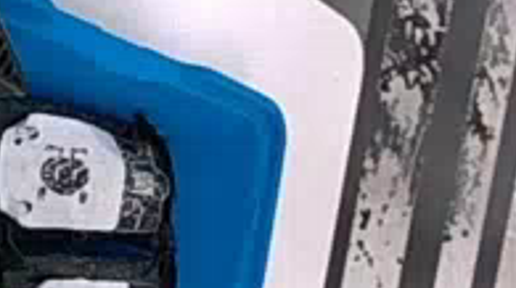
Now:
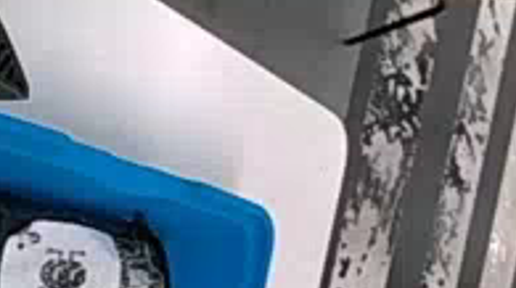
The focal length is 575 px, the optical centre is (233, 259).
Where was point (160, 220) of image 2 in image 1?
[162, 118]
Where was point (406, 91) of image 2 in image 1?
[424, 33]
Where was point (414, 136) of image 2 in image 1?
[433, 81]
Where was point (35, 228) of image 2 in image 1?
[33, 122]
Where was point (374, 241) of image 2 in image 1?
[395, 191]
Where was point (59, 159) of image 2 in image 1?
[48, 33]
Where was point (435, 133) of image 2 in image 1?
[455, 78]
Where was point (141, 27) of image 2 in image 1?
out of view
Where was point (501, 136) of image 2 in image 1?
out of view
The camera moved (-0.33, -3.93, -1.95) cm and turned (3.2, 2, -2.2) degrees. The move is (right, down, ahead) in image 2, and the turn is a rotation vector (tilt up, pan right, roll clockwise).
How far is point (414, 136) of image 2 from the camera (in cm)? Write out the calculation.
Match in image 1: (433, 81)
Lens distortion: small
With the camera's turn undone = (433, 81) rotated by (-3.2, -2, 2.2) degrees = (414, 125)
Shift in y = 125 − 136 = -11 px
Pixels from centre = 125 − 259 = -134 px
Depth = (focal length × move down − pixels from centre × move ahead) / shift = (575 × (-3.93) − (-134) × (-1.95)) / (-11) = (-2259.75 − 261.3) / (-11) = -2521.05 / (-11) = 229.2 cm
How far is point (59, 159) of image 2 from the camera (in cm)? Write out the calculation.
Match in image 1: (48, 33)
Lens distortion: small
With the camera's turn undone = (48, 33) rotated by (-3.2, -2, 2.2) degrees = (38, 60)
Shift in y = 60 − 159 = -99 px
Pixels from centre = 60 − 259 = -199 px
Depth = (focal length × move down − pixels from centre × move ahead) / shift = (575 × (-3.93) − (-199) × (-1.95)) / (-99) = (-2259.75 − 388.05) / (-99) = -2647.8 / (-99) = 26.7 cm
